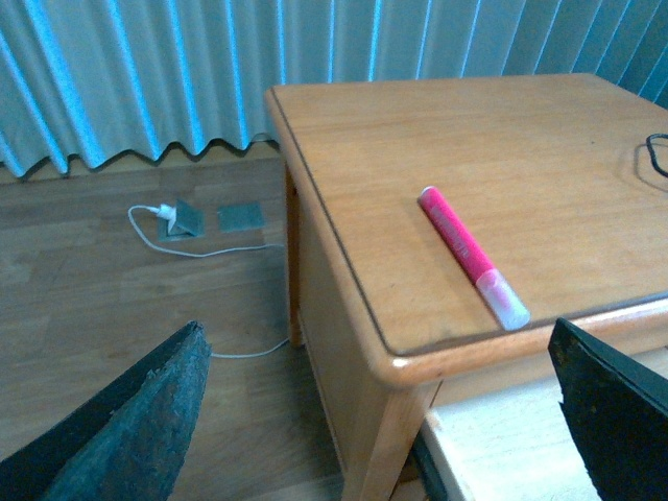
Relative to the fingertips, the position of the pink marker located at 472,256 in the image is higher.
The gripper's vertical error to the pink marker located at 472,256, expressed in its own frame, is 76 mm down.
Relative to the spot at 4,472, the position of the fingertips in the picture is higher.
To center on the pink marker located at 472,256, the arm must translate right.
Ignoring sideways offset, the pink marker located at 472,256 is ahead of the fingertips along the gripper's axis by 169 mm.
